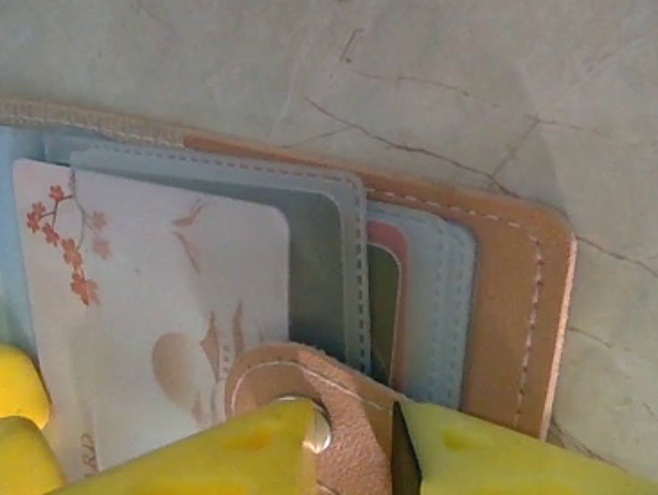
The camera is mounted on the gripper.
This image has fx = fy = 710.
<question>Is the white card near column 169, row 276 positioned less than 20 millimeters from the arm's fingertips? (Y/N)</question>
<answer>N</answer>
